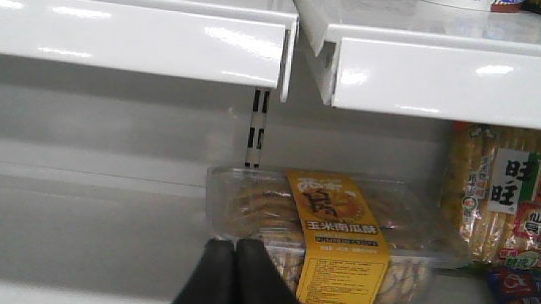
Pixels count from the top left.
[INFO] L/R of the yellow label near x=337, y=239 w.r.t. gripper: right
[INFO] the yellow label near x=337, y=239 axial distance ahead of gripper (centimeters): 27
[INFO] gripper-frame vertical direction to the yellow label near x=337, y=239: down
